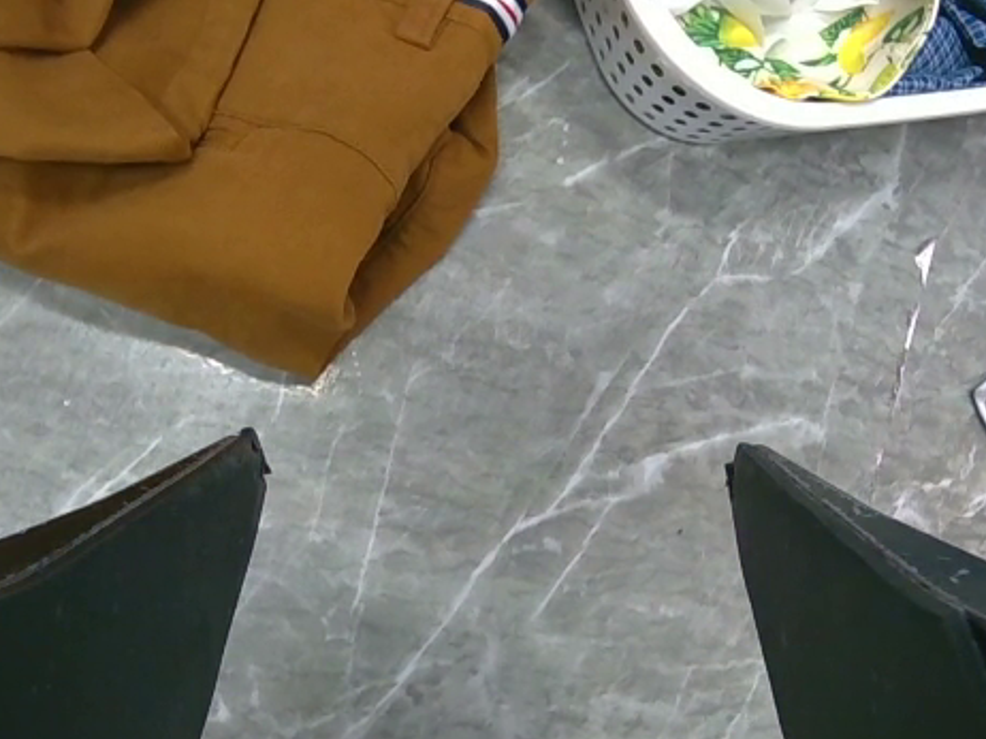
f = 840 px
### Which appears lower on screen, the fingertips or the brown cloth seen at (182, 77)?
The fingertips.

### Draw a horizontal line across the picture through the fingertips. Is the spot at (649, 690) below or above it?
Below.

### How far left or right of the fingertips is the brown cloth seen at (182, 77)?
Left 11.0 centimetres.

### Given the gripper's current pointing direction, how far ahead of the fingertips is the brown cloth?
16.2 centimetres.

